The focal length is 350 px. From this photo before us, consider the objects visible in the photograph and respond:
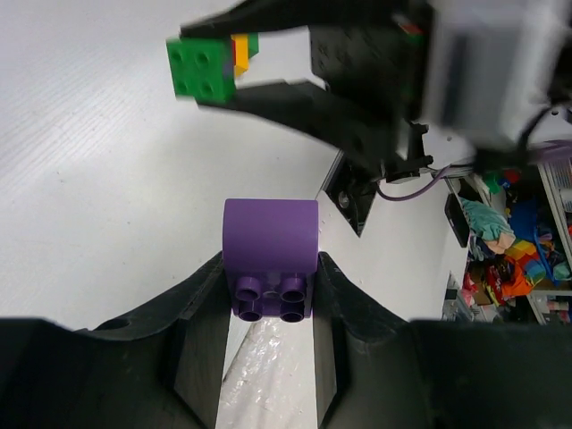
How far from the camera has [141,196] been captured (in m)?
0.353

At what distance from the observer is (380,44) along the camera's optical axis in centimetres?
15.6

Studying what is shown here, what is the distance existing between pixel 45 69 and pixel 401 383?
377 millimetres

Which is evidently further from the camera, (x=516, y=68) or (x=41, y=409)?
(x=516, y=68)

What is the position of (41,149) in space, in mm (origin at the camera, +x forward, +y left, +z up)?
(295, 206, 60)

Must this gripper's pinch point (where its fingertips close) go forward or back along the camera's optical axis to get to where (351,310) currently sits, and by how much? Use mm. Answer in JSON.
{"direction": "back", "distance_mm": 64}

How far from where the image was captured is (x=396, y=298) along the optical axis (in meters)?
0.696

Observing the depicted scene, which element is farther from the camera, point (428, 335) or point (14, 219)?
point (14, 219)

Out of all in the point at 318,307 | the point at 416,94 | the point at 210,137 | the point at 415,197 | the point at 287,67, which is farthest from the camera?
the point at 415,197

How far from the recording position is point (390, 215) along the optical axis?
711mm

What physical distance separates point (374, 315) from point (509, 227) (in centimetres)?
270.1

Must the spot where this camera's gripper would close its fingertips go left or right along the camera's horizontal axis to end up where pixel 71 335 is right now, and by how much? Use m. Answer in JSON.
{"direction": "left", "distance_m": 0.019}

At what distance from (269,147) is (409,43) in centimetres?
35.3

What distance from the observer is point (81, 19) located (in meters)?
0.330

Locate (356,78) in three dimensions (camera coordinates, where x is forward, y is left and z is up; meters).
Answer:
(0.185, -0.039, 0.075)

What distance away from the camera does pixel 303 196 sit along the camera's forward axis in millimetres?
530

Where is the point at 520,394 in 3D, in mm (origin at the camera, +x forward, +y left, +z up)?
(29, -20, -15)

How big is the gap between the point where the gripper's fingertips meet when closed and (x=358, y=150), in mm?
75

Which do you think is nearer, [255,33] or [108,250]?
[255,33]

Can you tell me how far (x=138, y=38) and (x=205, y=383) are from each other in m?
0.387

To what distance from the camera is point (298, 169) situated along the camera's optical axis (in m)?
0.528

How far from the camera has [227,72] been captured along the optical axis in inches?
8.09

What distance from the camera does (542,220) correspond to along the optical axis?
2444 millimetres

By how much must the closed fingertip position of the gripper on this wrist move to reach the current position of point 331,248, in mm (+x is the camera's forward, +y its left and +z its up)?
(413, -84, -28)

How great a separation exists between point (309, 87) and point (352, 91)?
0.086 feet

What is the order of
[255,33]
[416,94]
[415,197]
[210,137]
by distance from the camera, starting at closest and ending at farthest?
[416,94], [255,33], [210,137], [415,197]

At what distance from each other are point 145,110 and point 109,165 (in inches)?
2.93
